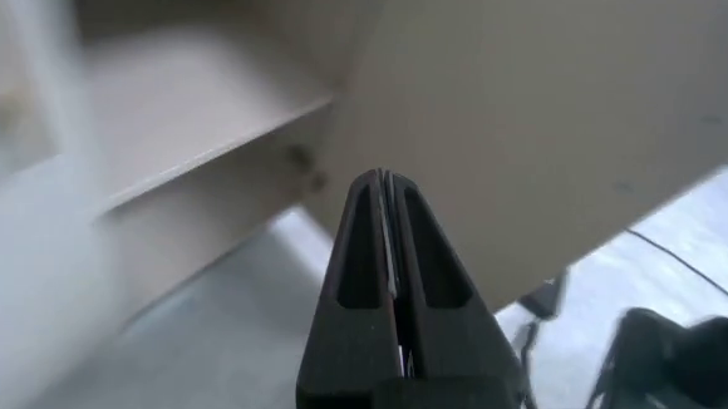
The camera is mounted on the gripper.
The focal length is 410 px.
Tell me which of pixel (567, 216) and pixel (560, 54) is more distant from the lens.
Comparing how far pixel (567, 216) and pixel (560, 54) are from the camera, the farther is pixel (567, 216).
Depth estimate for pixel (320, 247), please. I need it in mm. Roughly is fine.
Along the camera's viewing axis, pixel (320, 247) is 899 mm out.
Check whether the distance from the camera to pixel (668, 144) exceeds 600 mm.
no
Looking at this photo, what's the depth of pixel (359, 25)? I need it in mm. Roughly is fine.
The photo places pixel (359, 25) at a depth of 527 mm.
how far apart pixel (121, 395) and pixel (359, 25)
I need it in mm. Roughly is fine.
The real-world distance between pixel (121, 395) and pixel (359, 25) is approximately 651 mm.
What depth would a depth sensor at the camera report for pixel (121, 395)? I need it in mm. Roughly is fine.
Judging by eye, pixel (121, 395) is 614 mm from the camera.
How far from the camera would you say pixel (318, 10) is? I need it in mm. Roughly is fine.
Pixel (318, 10) sits 551 mm from the camera.
How far apart, point to point, are pixel (560, 54) and pixel (567, 216)? I need it in mm. Roughly is fine.
The straight-line distance between pixel (560, 54) and pixel (567, 216) is 186 mm.
